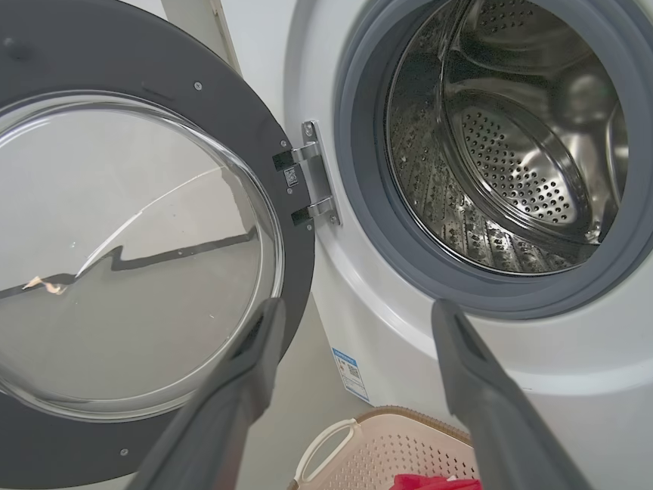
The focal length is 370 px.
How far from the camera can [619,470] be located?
1.001 ft

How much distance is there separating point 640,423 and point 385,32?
38.4 cm

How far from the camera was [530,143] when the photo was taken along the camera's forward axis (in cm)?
54.9

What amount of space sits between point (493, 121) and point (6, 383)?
64.4 centimetres

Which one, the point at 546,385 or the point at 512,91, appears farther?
the point at 512,91

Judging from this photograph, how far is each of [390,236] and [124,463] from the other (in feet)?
1.165

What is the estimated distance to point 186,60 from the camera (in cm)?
35.4

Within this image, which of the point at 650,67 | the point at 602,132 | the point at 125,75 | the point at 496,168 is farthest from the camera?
the point at 496,168

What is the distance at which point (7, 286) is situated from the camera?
298mm

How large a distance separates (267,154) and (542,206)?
0.453 meters

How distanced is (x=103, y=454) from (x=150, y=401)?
0.058 metres

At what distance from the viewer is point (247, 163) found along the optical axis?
40.7 centimetres

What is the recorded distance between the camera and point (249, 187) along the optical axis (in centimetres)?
41.5

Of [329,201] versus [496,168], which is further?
[496,168]

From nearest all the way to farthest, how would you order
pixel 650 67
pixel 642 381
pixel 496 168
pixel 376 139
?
1. pixel 650 67
2. pixel 642 381
3. pixel 376 139
4. pixel 496 168

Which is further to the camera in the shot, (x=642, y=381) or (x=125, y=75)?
(x=125, y=75)

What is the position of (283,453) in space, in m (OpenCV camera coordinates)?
(-0.070, 0.348, 0.615)

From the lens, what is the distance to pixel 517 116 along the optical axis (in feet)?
1.754

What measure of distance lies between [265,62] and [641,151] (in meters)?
0.366

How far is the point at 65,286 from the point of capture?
12.87 inches

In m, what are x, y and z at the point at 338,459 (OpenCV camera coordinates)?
(0.016, 0.269, 0.458)

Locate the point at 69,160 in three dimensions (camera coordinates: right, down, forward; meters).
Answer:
(-0.212, -0.070, 0.313)

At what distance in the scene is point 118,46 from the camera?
314 millimetres
